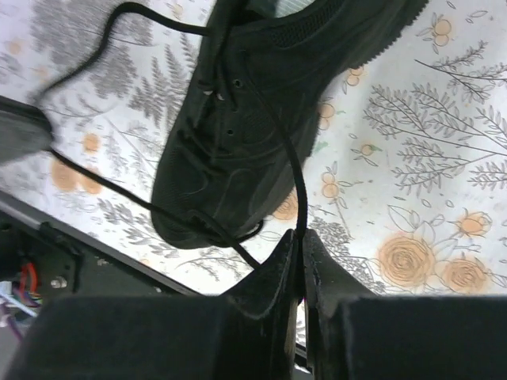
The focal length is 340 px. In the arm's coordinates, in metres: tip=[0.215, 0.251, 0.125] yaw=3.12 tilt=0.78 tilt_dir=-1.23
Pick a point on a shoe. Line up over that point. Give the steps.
Shoe: pixel (272, 59)
Where the gripper would land: (355, 194)
Offset right in the image ≈ -0.024 m
Offset up in the image ≈ 0.081 m
Image right, in the arm's axes = (cos(yaw), sin(yaw)) = (cos(3.12), sin(3.12)) = (-1.000, 0.022)
Image up, in the arm's axes = (-sin(yaw), cos(yaw)) = (-0.022, -1.000)
Move = offset right × image right + offset up × image up = -0.024 × (-1.000, 0.022) + 0.081 × (-0.022, -1.000) = (0.022, -0.082) m
Target = tip + move = (0.215, 0.251) + (0.022, -0.082) = (0.237, 0.169) m
Length of the move = √(0.022² + (-0.082)²) = 0.085 m
Lined up before the move (within 0.02 m)? 0.085 ≥ 0.02, so no
